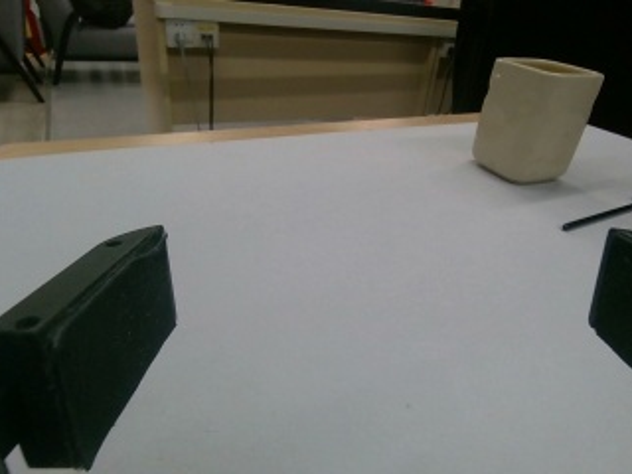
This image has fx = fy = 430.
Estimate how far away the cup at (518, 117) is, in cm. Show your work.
True span: about 9.8 cm
Edge pixels: (482, 107), (581, 134)
Apparent span = sqrt((581 - 482)^2 + (134 - 107)^2) = 103 px
Depth = focal length * true span / apparent span = 430 * 9.8 / 103 = 40.9 cm
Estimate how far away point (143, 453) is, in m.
0.16
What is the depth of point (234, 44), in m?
1.54
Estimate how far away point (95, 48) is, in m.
3.13
